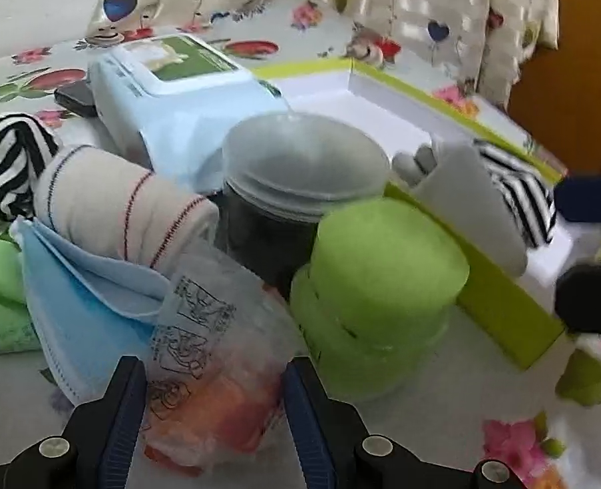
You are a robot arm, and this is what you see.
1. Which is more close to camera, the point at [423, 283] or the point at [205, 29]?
I'd say the point at [423, 283].
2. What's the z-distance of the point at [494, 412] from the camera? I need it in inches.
I'd say 6.1 inches.
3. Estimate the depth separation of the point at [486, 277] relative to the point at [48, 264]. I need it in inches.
The point at [486, 277] is farther by 1.9 inches.
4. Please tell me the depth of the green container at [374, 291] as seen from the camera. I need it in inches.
Roughly 4.4 inches.
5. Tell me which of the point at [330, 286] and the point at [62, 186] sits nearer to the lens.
That's the point at [330, 286].
